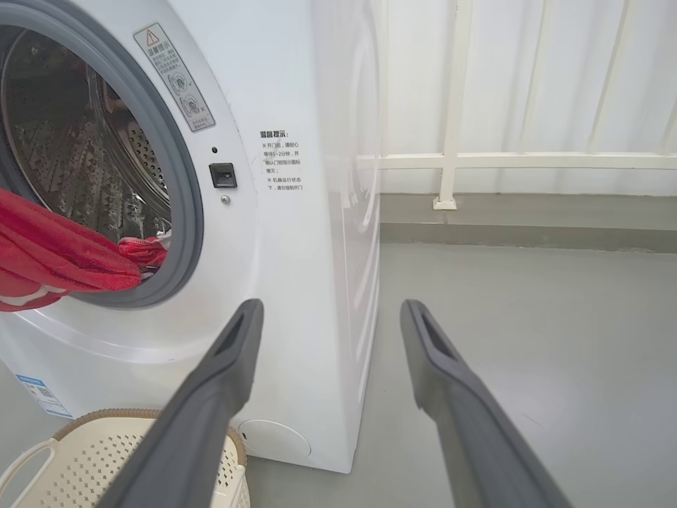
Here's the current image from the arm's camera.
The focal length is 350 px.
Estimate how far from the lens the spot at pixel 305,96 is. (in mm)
231 mm
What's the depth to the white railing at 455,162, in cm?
102.2 cm
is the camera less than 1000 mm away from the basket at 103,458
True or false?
True
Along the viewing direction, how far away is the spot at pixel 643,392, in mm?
580 mm
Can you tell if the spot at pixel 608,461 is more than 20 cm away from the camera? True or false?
True
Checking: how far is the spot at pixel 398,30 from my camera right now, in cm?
90.0 cm
